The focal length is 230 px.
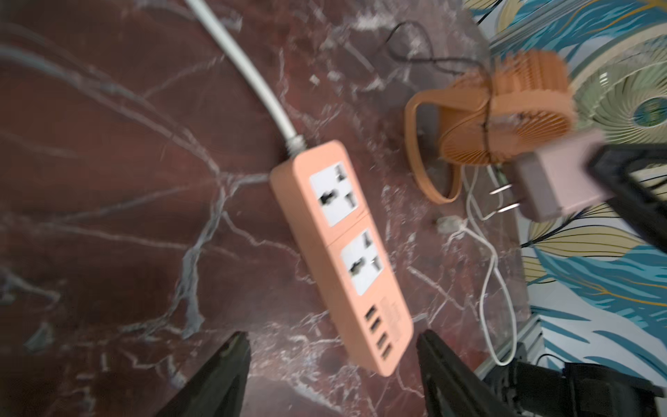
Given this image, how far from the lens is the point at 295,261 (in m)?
0.165

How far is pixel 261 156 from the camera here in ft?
0.522

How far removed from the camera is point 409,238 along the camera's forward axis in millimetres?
264

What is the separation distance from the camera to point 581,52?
1.906 feet

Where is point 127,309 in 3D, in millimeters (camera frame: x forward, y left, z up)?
(105, 93, -43)

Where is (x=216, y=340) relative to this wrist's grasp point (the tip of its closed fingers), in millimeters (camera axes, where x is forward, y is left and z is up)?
(31, 63, -17)

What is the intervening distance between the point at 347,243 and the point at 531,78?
0.761 feet

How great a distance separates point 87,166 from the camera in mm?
104

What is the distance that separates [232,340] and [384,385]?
0.178 metres

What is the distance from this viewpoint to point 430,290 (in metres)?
0.277

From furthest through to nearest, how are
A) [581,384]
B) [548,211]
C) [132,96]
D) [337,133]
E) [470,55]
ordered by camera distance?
[470,55], [581,384], [337,133], [548,211], [132,96]

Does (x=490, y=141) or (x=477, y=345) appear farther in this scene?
(x=477, y=345)

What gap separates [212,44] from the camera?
5.84 inches

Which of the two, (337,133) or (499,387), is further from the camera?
(499,387)

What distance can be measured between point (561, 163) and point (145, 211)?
0.753 ft

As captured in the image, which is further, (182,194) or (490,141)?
(490,141)

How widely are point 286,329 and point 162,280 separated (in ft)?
0.255

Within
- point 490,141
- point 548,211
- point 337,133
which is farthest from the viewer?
point 490,141

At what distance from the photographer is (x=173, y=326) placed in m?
0.115

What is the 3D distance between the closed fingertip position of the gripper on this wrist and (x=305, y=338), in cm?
7.7

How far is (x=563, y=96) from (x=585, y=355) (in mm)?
658

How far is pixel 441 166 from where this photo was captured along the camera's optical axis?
0.346 m

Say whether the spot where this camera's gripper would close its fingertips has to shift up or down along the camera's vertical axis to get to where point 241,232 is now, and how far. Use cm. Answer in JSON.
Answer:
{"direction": "up", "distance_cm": 3.6}

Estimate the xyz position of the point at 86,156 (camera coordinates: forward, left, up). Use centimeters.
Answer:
(10.4, 11.0, 2.1)

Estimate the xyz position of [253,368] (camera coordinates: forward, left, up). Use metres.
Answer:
(0.137, 0.046, -0.088)

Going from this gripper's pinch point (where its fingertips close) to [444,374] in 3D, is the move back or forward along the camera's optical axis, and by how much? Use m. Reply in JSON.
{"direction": "back", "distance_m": 0.022}

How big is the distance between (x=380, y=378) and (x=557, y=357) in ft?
2.209
